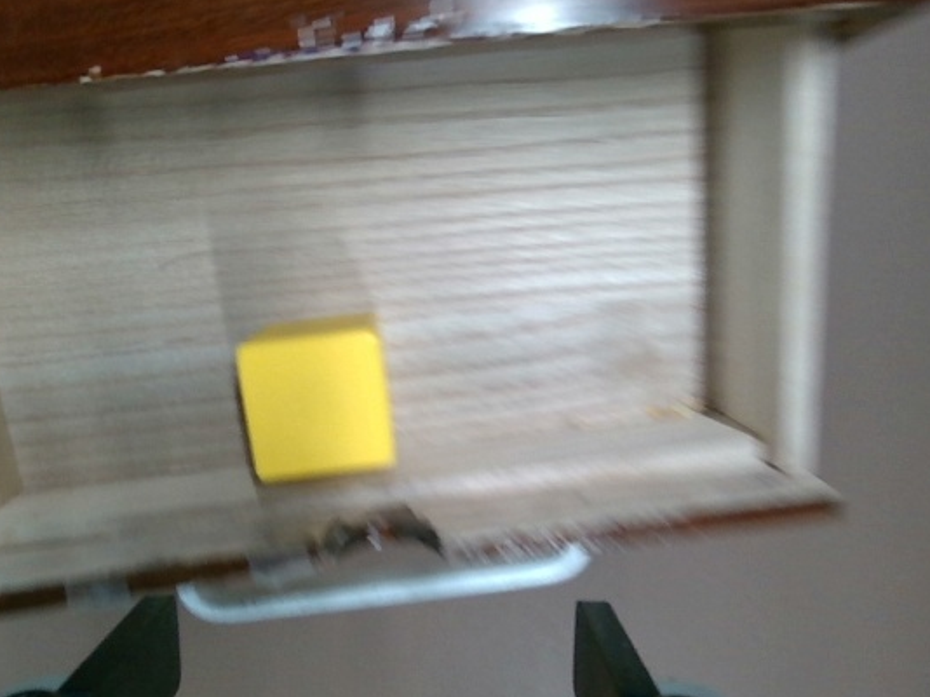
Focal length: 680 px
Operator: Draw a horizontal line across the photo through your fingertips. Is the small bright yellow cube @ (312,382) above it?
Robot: yes
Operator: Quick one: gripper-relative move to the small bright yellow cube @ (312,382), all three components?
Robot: left by 2.8 cm, up by 4.8 cm, forward by 7.5 cm
